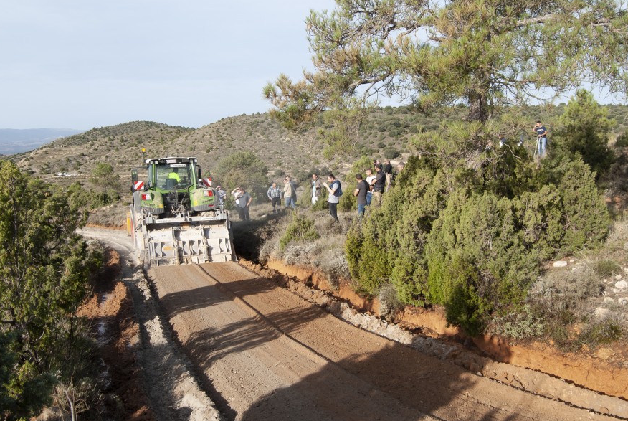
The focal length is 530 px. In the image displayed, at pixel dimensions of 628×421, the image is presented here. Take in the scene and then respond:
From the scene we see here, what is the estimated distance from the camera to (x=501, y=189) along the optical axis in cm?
1012

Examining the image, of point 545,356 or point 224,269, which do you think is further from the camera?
point 224,269

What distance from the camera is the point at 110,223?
99.8 ft

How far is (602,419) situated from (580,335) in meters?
1.74

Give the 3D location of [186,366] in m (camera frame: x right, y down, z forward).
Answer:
(-1.92, 2.35, 8.14)

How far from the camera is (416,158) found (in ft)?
37.0

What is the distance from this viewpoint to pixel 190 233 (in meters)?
15.6

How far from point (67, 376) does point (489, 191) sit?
7.04 meters

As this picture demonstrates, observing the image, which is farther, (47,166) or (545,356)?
(47,166)

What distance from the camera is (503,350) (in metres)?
8.01

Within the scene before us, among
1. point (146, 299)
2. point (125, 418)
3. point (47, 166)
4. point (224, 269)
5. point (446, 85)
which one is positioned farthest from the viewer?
point (47, 166)

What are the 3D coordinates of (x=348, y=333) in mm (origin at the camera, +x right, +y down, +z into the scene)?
(595, 2102, 9115)

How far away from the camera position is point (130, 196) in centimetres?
4194

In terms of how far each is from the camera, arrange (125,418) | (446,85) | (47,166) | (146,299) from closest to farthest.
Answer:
1. (125,418)
2. (446,85)
3. (146,299)
4. (47,166)

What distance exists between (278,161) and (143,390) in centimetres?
3643

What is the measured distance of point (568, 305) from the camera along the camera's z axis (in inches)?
307

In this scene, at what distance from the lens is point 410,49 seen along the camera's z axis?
8.99 m

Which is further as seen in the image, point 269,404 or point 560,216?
point 560,216

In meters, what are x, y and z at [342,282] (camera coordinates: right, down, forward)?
(0.66, 1.65, 12.33)

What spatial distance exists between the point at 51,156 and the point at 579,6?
2630 inches

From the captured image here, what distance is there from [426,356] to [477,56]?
4.69 metres

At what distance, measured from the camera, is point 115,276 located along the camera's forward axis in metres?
15.8

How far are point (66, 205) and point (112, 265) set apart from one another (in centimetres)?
1040
